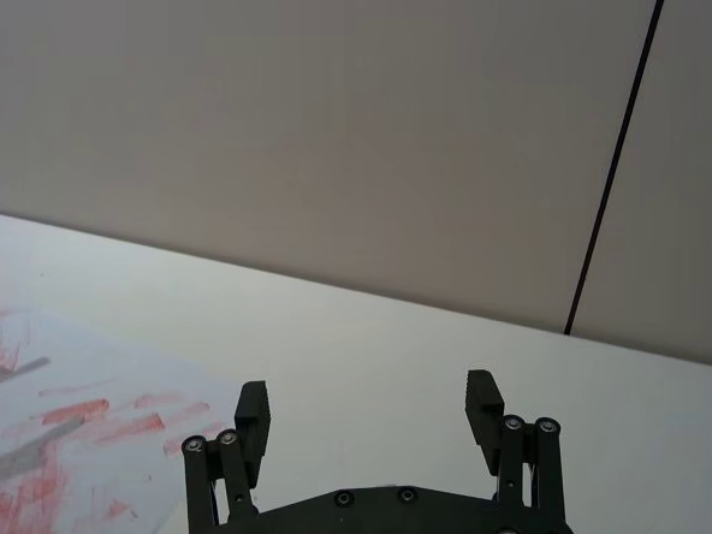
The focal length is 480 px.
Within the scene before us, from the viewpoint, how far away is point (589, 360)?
15.14 inches

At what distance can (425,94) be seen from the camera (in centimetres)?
35.0

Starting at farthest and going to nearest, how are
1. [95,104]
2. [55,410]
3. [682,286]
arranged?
1. [95,104]
2. [682,286]
3. [55,410]

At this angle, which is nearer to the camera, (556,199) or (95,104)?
(556,199)

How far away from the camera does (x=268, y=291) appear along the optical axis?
1.535 feet

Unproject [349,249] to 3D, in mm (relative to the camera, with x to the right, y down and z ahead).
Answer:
(-6, -17, 455)

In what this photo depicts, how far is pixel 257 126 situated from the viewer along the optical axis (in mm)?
417

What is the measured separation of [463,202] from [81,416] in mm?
326

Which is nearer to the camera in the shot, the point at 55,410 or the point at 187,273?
the point at 55,410

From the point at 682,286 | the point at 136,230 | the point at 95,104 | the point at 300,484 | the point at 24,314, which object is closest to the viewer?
the point at 300,484

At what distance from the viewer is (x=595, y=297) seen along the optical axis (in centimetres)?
39.0

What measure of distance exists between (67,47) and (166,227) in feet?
0.637

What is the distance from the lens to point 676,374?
0.370 m

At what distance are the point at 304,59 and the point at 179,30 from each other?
0.379 feet

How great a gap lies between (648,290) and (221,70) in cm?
39.0

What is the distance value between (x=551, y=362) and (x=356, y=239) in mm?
199

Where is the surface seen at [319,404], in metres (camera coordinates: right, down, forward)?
(-0.027, 0.102, 0.350)

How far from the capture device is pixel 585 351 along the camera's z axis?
39.3 cm

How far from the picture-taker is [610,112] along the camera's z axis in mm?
312

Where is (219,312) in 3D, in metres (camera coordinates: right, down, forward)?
(-0.127, 0.042, 0.440)

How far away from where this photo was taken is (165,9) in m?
0.385

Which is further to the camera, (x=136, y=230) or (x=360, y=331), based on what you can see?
(x=136, y=230)

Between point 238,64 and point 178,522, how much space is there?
33.7 centimetres
